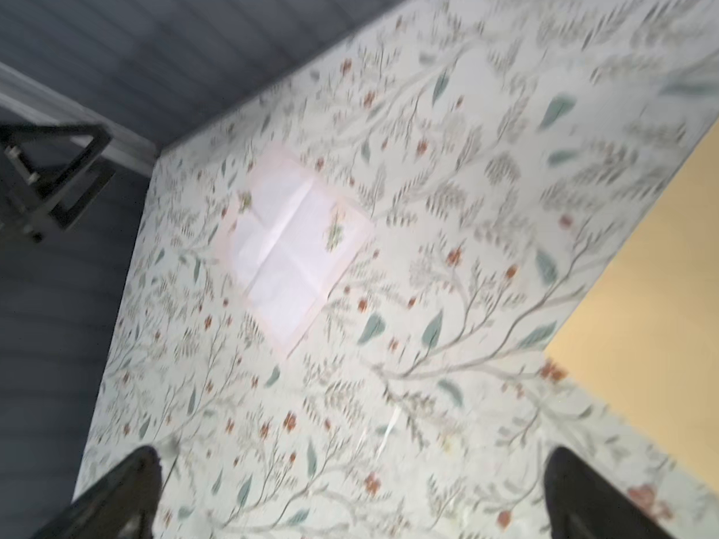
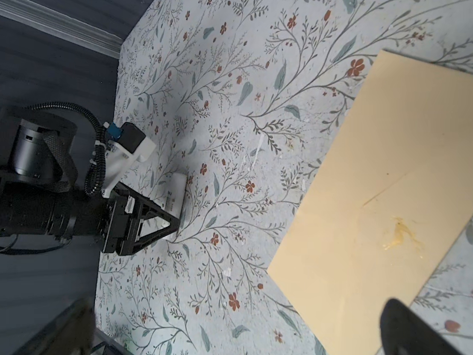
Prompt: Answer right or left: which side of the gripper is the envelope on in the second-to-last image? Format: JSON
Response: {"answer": "right"}

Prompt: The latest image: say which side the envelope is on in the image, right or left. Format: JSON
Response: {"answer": "right"}

